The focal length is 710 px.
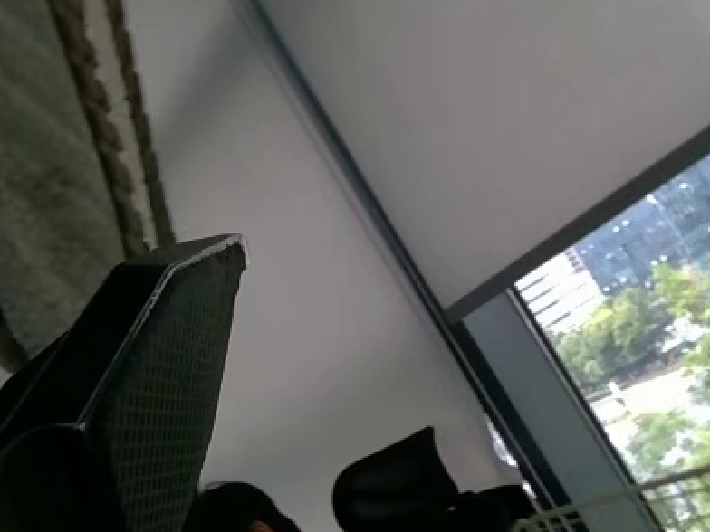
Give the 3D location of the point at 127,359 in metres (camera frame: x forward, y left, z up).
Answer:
(0.072, 0.022, -0.009)

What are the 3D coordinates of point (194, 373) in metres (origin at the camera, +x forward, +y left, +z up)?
(0.089, 0.019, -0.013)

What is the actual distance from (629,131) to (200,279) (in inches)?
35.26

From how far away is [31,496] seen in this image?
0.214 feet

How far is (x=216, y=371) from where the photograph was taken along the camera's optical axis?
0.098 meters

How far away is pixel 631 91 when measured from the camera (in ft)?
2.830

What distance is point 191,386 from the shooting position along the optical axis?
87 mm

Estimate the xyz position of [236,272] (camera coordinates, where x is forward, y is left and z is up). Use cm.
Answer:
(11.2, 1.8, -0.1)

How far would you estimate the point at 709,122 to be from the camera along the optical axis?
0.823 m

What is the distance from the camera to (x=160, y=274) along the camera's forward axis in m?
0.084

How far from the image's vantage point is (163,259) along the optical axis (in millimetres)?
92

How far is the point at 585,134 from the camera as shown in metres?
0.923

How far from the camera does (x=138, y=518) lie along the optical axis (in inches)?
2.88
